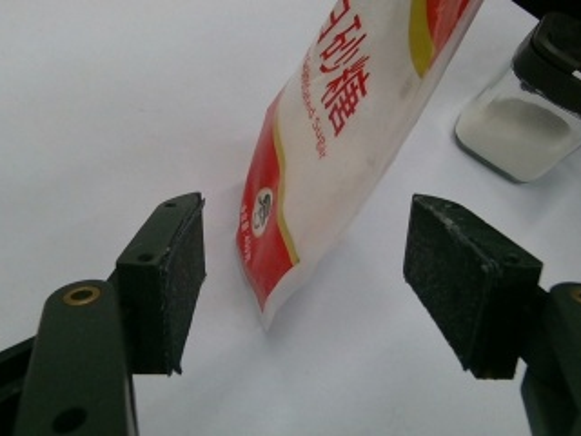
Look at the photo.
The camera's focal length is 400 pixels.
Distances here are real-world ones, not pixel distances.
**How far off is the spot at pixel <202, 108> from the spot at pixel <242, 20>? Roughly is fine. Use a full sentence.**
The distance from the spot at pixel <242, 20> to the spot at pixel <202, 108> is 0.11 m.

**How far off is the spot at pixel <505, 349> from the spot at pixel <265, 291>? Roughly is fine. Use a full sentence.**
The distance from the spot at pixel <265, 291> to the spot at pixel <505, 349> is 0.10 m.

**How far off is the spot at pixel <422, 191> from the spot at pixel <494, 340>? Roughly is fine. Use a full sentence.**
The distance from the spot at pixel <494, 340> to the spot at pixel <422, 191> is 0.21 m.

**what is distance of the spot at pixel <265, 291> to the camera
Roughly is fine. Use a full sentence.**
From where the picture was taken, the spot at pixel <265, 291> is about 0.16 m away.

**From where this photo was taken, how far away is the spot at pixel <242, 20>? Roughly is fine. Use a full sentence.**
The distance from the camera to the spot at pixel <242, 20> is 0.32 m.

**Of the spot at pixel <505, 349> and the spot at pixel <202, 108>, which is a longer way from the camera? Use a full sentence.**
Seen from the camera, of the spot at pixel <505, 349> and the spot at pixel <202, 108> the further one is the spot at pixel <202, 108>.

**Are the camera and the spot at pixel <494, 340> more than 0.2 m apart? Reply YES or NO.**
NO

